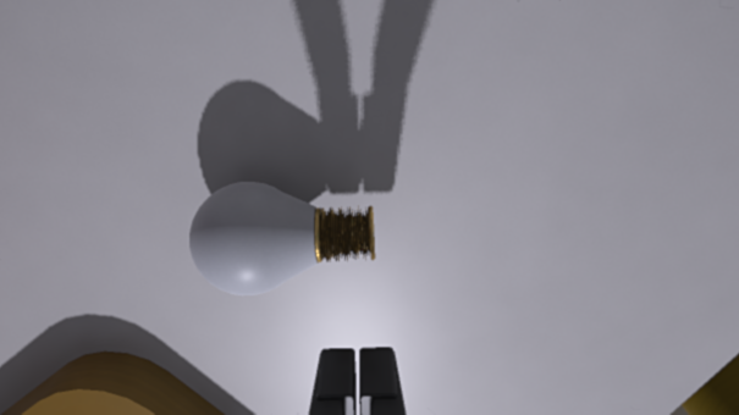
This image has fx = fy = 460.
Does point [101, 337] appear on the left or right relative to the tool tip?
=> left
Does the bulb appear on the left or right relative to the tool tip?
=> left
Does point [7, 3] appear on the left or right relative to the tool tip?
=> left
